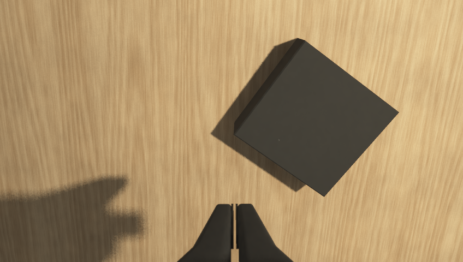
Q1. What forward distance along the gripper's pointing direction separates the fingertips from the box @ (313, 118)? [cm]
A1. 9.9 cm.

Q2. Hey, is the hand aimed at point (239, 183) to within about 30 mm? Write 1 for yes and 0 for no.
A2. 0

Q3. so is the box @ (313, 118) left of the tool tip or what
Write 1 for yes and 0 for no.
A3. 0

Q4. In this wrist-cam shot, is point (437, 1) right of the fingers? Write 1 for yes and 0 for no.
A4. 1

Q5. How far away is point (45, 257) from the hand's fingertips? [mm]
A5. 244 mm.

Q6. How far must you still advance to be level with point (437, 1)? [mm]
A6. 132 mm.

